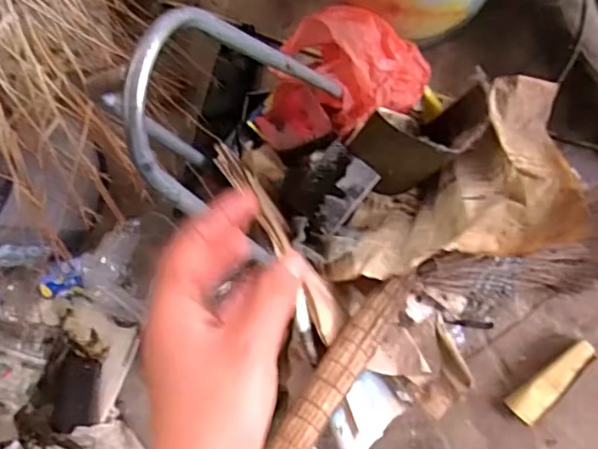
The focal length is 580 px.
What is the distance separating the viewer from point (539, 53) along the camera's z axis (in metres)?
0.784

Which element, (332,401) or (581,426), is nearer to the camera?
(332,401)

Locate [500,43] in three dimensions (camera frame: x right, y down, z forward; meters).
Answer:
(0.280, -0.251, 0.805)

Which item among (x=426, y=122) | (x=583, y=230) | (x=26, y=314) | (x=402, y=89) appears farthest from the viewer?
(x=26, y=314)

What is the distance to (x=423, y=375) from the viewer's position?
732mm

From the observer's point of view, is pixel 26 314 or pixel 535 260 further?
pixel 26 314

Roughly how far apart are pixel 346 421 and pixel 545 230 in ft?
1.051

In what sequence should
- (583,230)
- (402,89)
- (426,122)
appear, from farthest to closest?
(426,122), (402,89), (583,230)

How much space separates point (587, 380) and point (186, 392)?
739 mm

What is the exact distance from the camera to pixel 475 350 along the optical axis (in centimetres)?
83.5

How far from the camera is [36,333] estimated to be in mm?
922

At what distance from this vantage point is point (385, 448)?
0.864 meters

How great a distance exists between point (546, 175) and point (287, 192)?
0.304 m

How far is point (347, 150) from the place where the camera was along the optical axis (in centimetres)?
70.3

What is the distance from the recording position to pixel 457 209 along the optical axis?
669 millimetres

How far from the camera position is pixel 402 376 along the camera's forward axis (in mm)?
735

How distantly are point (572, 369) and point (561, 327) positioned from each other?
58 millimetres

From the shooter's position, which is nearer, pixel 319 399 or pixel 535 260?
pixel 319 399

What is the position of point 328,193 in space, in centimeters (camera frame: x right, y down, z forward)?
(3.6, -3.9, 71.4)

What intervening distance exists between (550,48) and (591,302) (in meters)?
0.350

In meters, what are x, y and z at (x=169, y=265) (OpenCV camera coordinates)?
(-0.062, 0.020, 0.279)

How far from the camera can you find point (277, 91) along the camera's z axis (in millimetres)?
726

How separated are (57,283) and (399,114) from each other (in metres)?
0.564
